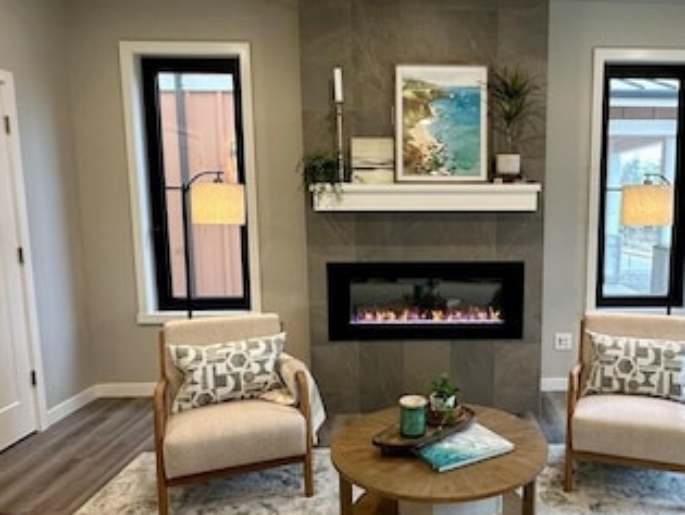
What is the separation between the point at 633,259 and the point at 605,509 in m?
2.21

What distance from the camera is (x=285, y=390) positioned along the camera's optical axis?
288cm

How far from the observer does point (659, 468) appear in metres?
2.21

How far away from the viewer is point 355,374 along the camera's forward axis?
12.3 ft

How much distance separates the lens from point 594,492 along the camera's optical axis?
240cm

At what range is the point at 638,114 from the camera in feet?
12.4

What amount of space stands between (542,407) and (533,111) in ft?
6.45

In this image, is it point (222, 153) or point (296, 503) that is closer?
point (296, 503)

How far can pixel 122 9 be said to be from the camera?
413cm

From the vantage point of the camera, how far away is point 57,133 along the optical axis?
4.10 meters

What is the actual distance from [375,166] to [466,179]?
0.59 meters

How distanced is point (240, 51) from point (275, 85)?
310mm

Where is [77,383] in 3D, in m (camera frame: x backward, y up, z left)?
(-4.22, -0.88, 1.74)

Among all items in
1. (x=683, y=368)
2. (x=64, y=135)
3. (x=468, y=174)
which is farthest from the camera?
(x=64, y=135)

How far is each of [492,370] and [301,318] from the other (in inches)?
57.2

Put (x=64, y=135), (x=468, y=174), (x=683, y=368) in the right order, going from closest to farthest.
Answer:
(x=683, y=368), (x=468, y=174), (x=64, y=135)

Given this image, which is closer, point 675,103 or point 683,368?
point 683,368

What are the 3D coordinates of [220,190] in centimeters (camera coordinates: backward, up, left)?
(-335, 37, 63)

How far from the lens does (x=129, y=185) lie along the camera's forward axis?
4229mm

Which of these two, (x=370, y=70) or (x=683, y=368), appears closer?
(x=683, y=368)

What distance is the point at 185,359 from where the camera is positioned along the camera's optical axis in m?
2.84

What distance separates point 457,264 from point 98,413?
258 centimetres

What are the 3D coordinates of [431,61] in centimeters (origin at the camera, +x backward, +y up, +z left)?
(-353, 124, -61)
